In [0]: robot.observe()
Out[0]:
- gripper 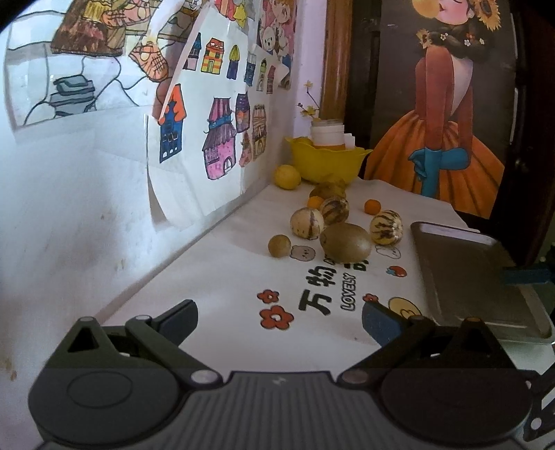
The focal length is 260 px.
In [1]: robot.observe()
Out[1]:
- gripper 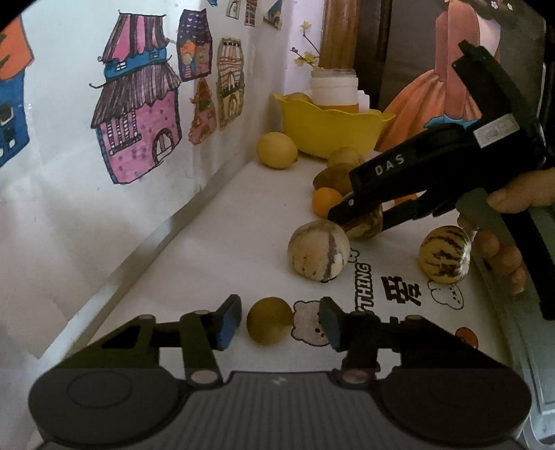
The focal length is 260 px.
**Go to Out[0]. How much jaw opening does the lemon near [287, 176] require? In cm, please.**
6.3cm

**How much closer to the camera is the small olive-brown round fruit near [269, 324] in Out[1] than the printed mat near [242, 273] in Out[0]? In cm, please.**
14.2cm

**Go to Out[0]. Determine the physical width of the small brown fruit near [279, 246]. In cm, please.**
2.9cm

